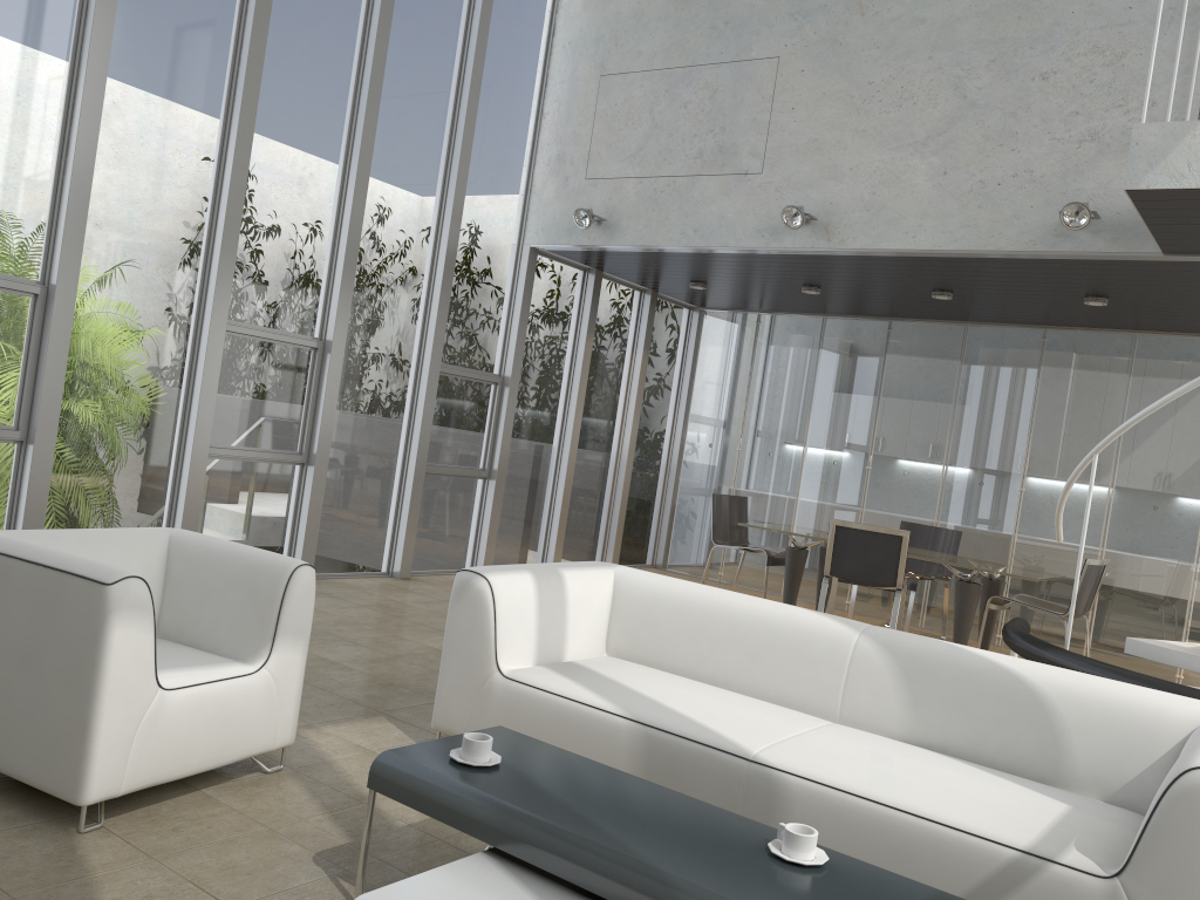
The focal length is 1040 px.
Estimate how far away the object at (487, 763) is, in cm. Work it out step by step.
Edge pixels: (448, 756), (501, 760)
Real span ≈ 13.4 cm
Span in the image = √((501 - 448)² + (760 - 756)²) = 53 px
Depth = focal length × real span / span in the image = 1040 × 13.4 / 53 = 262.9 cm
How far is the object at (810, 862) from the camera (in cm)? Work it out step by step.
Edge pixels: (766, 847), (829, 859)
Real span ≈ 14.2 cm
Span in the image = √((829 - 766)² + (859 - 847)²) = 64 px
Depth = focal length × real span / span in the image = 1040 × 14.2 / 64 = 230.8 cm
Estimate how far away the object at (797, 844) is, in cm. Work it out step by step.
Edge pixels: (776, 838), (818, 838)
Real span ≈ 9.2 cm
Span in the image = 818 - 776 = 42 px
Depth = focal length × real span / span in the image = 1040 × 9.2 / 42 = 227.8 cm
